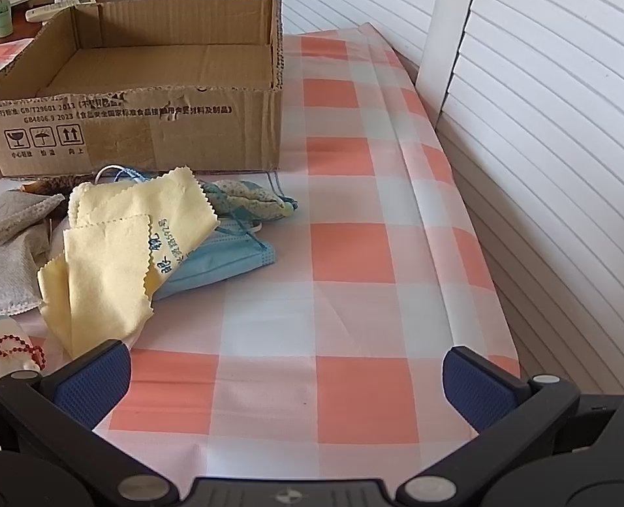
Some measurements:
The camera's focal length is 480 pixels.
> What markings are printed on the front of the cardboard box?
The front of the box bears lines of printed text and a row of handling symbols, including a glass, an umbrella and upward arrows.
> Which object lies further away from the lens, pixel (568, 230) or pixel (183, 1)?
Pixel (183, 1)
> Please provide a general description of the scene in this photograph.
A table covered with a checked cloth stands beside white slatted panels, with an open cardboard box at the back. In front of the box lies a pile of soft items, including yellow cloths with zigzag edges and a blue face mask. The two jaws of a gripper are visible at the bottom of the view.
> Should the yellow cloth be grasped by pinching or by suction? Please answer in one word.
Pinching
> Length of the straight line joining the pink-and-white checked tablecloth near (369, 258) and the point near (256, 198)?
8.7 cm
